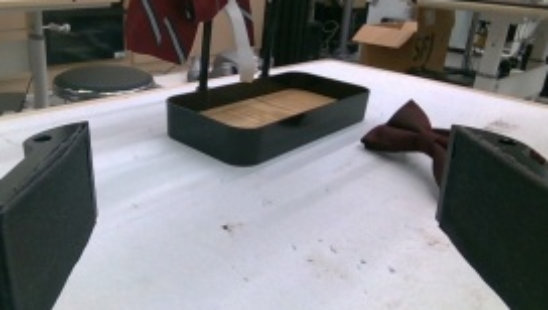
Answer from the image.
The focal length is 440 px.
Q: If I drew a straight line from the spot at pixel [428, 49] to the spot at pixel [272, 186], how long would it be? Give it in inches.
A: roughly 92.5 inches
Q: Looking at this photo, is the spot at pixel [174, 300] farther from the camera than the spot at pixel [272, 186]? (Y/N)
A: N
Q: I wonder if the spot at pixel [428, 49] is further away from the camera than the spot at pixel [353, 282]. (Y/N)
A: Y
